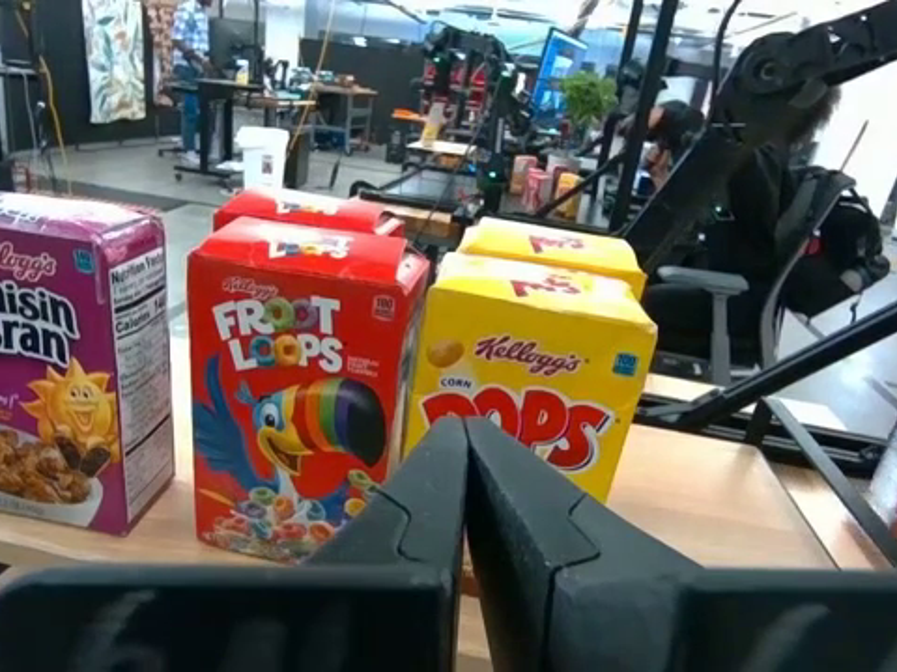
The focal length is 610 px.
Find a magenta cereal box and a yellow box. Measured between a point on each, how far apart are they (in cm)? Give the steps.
Magenta cereal box: at (38, 267), depth ≈ 20.0 cm
Yellow box: at (541, 364), depth ≈ 19.6 cm
Difference across the image ≈ 16.9 cm
Depth difference = 20.0 − 19.6 = 0.4 cm
Distance = √(difference across the image² + depth difference²) = √(16.9² + 0.4²) = 16.9 cm
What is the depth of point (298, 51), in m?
4.907
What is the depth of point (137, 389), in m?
0.224
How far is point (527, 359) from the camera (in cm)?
19.6
